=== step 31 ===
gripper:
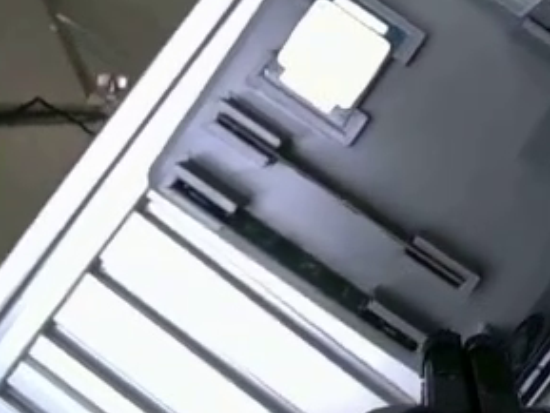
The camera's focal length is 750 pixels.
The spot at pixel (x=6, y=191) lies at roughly 1.35 m from the camera.
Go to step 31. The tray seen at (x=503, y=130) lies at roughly 0.34 m from the camera.
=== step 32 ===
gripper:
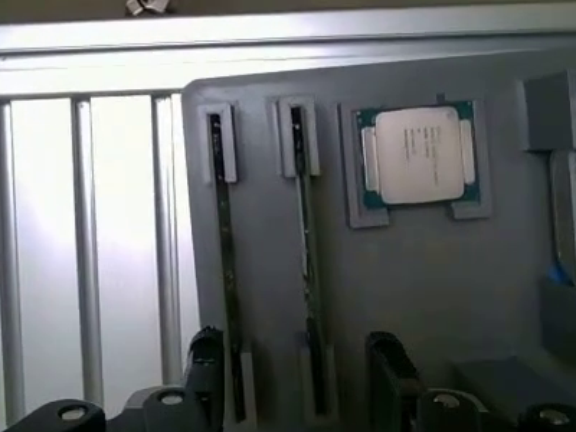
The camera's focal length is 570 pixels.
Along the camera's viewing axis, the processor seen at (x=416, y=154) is 0.25 m out.
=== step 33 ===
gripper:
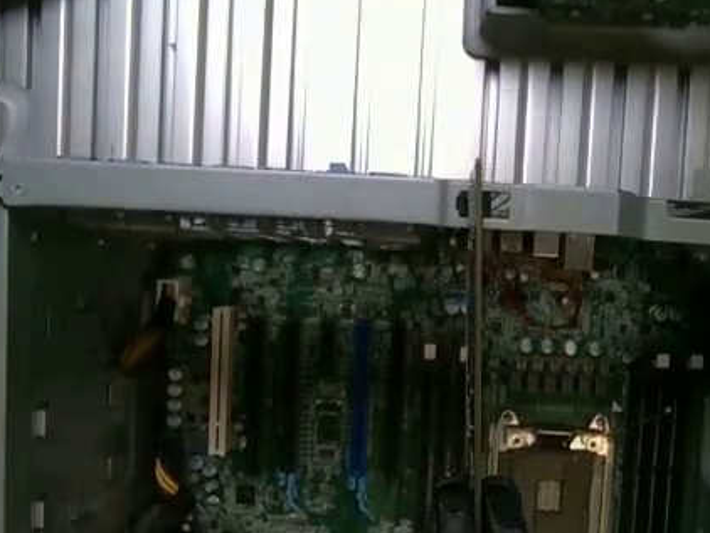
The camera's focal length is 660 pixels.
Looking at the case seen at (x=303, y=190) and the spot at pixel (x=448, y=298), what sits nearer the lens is the case seen at (x=303, y=190).
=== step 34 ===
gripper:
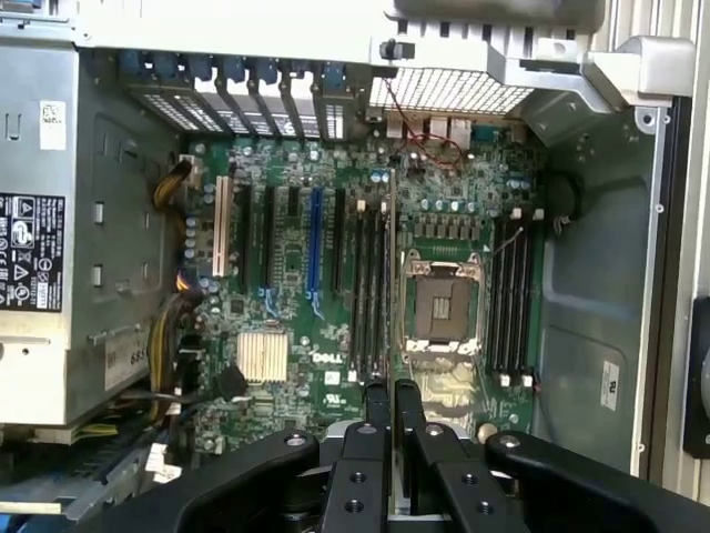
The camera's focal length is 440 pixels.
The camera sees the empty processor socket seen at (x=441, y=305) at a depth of 0.39 m.
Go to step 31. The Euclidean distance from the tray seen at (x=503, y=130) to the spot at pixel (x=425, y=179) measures 0.04 m.
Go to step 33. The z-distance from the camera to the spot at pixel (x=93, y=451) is 0.33 m.
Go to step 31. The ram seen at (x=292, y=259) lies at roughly 0.36 m from the camera.
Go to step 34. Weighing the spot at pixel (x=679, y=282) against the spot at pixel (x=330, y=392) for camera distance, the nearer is the spot at pixel (x=679, y=282).
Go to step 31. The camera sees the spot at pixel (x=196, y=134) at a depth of 0.37 m.
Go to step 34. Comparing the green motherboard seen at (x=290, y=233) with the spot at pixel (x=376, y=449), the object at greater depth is the green motherboard seen at (x=290, y=233).
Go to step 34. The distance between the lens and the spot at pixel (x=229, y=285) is 0.39 m.
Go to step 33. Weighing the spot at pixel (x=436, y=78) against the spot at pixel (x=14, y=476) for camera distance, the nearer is the spot at pixel (x=14, y=476).
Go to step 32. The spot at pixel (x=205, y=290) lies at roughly 0.26 m from the camera.
